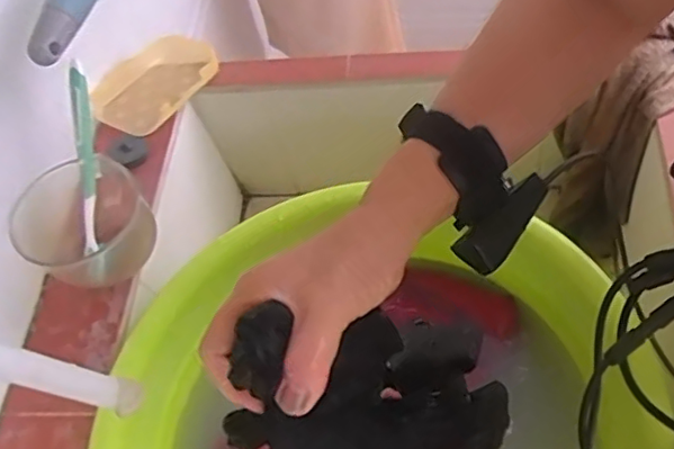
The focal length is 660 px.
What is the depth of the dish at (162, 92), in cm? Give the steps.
Edge pixels: (106, 125), (201, 40)
Real size across the line of sight ≈ 13.5 cm
Apparent size = √((201 − 106)² + (125 − 40)²) = 127 px
Depth = focal length × real size / apparent size = 660 × 13.5 / 127 = 70.2 cm
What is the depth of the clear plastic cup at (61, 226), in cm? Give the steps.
Edge pixels: (8, 223), (156, 223)
Real size across the line of sight ≈ 12.8 cm
Apparent size = 156 − 8 = 148 px
Depth = focal length × real size / apparent size = 660 × 12.8 / 148 = 57.1 cm
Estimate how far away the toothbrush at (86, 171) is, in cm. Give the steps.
Edge pixels: (77, 62), (96, 252)
Real size across the line of sight ≈ 16.2 cm
Apparent size = √((96 − 77)² + (252 − 62)²) = 191 px
Depth = focal length × real size / apparent size = 660 × 16.2 / 191 = 56.0 cm
